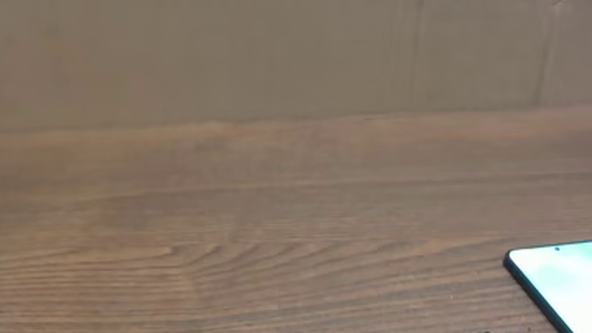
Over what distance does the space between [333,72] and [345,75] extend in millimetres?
15

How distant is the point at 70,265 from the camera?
376 millimetres

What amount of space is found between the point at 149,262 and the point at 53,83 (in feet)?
1.069

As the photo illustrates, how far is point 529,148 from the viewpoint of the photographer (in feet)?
1.767

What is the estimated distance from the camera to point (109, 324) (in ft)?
1.061

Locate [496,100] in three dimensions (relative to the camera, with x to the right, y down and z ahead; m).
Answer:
(0.234, -0.078, 0.637)

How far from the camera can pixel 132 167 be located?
1.712 ft

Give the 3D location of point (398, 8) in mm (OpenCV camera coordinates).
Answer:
(109, -171, 575)

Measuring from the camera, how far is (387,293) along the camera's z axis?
0.353 m

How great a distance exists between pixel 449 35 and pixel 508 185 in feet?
0.667

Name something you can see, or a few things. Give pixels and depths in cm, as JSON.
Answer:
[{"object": "table", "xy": [196, 249], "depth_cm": 39.5}]

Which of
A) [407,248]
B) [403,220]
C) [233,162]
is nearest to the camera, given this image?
[407,248]

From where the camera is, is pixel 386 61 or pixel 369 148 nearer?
pixel 369 148

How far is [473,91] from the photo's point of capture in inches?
24.75

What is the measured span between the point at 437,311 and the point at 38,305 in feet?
0.903

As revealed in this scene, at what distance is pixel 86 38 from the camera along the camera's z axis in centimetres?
56.3

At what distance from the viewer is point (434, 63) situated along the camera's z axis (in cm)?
60.8

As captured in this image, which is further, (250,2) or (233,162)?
(250,2)
